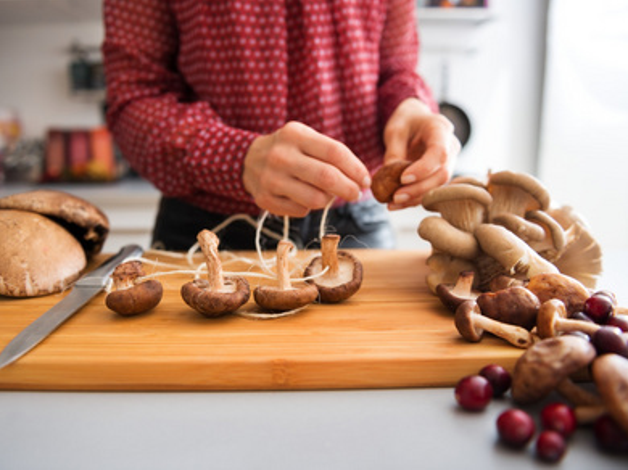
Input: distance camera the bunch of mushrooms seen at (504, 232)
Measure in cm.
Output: approximately 53.7cm
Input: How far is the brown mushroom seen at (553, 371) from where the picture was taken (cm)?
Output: approximately 39.9cm
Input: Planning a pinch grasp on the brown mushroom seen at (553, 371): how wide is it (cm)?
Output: approximately 5.6cm
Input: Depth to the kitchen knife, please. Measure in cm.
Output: approximately 53.4cm
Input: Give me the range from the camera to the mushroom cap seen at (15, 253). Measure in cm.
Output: approximately 57.9cm
